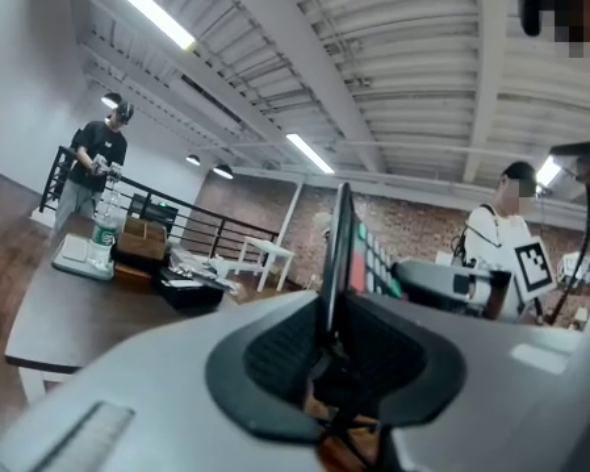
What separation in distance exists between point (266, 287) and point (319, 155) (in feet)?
8.435

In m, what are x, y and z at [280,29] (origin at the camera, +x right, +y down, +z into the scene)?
(-0.192, -1.696, 1.123)

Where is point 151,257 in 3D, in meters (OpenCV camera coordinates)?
(-0.602, 0.108, 0.777)

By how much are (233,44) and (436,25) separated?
2.276 metres

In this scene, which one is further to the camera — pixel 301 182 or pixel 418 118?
pixel 301 182

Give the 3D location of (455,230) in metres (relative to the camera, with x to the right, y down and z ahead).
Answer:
(2.657, 0.020, 2.709)

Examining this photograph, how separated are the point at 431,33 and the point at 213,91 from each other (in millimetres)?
2982

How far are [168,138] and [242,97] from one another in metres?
3.851

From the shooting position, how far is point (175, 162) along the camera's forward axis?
558.7 centimetres

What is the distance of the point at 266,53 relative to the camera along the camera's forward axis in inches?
69.17

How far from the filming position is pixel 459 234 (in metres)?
2.662

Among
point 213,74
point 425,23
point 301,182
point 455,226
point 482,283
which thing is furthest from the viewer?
point 301,182

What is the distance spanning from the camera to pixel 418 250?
3.052m

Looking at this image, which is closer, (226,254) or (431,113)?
(431,113)

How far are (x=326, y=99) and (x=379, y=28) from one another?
914 millimetres

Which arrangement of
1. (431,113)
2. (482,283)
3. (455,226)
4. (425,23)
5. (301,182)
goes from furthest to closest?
(301,182)
(455,226)
(431,113)
(425,23)
(482,283)

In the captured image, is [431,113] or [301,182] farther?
[301,182]

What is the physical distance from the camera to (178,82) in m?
2.410

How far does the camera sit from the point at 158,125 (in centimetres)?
483.9

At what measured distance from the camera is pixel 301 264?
173.57 inches

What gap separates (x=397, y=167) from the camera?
337.8 cm

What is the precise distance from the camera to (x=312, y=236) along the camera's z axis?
14.377ft

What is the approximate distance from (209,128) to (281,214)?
2.784 metres
